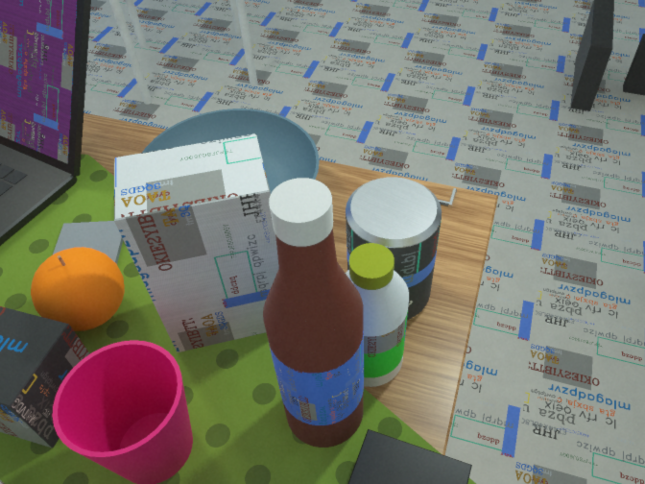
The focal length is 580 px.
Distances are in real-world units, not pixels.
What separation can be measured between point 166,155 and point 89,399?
0.174m

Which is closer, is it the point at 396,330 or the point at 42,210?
the point at 396,330

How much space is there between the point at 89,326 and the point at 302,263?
0.903 feet

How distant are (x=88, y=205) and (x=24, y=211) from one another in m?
0.058

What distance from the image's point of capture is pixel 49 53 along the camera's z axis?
0.602 m

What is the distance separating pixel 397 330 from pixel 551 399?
1051 millimetres

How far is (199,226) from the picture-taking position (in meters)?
0.392

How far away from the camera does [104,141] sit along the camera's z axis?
68.7 cm

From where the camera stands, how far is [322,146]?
1.925 metres

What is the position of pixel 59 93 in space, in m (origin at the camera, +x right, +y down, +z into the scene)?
(-0.264, -0.150, 0.609)

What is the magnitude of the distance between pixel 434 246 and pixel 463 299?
0.306 ft

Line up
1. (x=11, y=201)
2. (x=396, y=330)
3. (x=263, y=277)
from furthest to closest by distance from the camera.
(x=11, y=201) > (x=263, y=277) > (x=396, y=330)

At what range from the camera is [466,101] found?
2.048 m

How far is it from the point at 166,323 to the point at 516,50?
2.150 meters

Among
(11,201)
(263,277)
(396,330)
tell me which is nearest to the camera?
(396,330)

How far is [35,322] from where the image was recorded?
43.8 cm

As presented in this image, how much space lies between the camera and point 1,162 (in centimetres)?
64.9

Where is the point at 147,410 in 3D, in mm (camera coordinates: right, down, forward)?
(-132, 128, 454)

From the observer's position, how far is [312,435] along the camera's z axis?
42.1 centimetres

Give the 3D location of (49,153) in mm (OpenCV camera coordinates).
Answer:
(-287, -94, 638)

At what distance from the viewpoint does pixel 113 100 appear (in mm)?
2144
